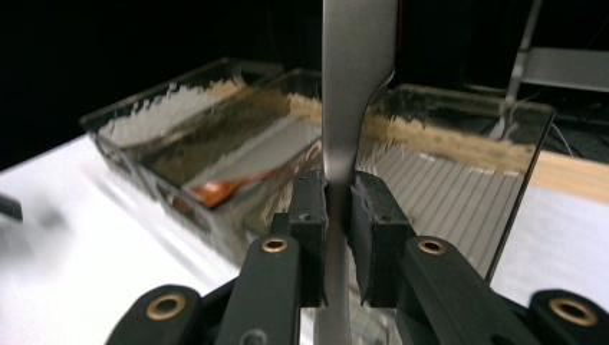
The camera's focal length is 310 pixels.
Prompt: From where this photo was taken, how far away is the metal utensil at pixel (356, 86), in centimetres?
Response: 8.7

Prompt: Which has more distance from the camera: the spot at (190, 229) or the spot at (565, 51)?
Response: spot at (565, 51)

Prompt: The spot at (583, 167) is it farther from camera than the spot at (451, 66)?
Response: Nope.

Prompt: Quick one: depth of the spot at (163, 117), in centimetres?
Response: 51.1

Prompt: Let me know the depth of the spot at (45, 263). (in centimetres)
Response: 32.9

